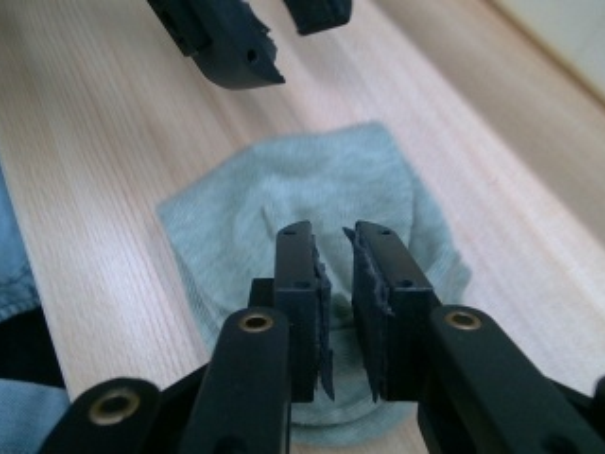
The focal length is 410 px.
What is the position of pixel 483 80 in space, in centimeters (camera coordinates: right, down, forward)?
(7.6, -6.2, 17.2)

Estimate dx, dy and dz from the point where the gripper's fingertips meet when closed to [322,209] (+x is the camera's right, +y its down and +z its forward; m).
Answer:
(-0.002, -0.012, 0.010)

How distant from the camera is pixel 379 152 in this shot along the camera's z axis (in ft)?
0.473

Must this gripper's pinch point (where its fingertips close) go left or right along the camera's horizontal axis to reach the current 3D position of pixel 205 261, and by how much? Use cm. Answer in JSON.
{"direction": "left", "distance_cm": 3.7}

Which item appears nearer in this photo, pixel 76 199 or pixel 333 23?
pixel 333 23

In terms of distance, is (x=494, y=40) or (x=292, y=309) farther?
(x=494, y=40)

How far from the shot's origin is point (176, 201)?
5.91 inches

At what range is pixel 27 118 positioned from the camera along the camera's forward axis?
0.560 ft

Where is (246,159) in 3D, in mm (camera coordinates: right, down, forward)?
(-20, -24, 148)

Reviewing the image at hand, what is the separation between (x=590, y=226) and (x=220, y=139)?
0.460 feet

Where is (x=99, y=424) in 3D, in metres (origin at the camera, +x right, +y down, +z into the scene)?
(-0.025, 0.024, 0.049)

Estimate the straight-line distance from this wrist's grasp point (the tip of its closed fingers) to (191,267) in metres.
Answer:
0.047

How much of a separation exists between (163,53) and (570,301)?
0.616 feet

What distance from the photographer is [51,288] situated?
0.462ft

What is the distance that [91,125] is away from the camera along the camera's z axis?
0.168 m

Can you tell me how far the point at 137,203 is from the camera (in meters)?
0.153

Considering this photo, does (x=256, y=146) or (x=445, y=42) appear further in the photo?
(x=445, y=42)

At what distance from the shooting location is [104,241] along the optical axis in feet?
0.483

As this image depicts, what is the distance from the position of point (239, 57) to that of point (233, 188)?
0.046 meters

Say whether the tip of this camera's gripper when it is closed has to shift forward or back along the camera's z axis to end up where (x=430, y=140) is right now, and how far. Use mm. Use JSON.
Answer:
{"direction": "forward", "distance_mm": 48}

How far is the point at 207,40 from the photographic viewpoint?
10.7cm

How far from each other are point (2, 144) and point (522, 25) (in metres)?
0.224

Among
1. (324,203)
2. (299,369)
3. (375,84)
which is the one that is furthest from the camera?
(375,84)

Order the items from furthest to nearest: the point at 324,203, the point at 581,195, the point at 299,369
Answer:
the point at 581,195 → the point at 324,203 → the point at 299,369

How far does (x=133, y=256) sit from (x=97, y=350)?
33 mm

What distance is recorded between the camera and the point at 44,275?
14.3 centimetres

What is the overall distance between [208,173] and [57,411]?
11.8 cm
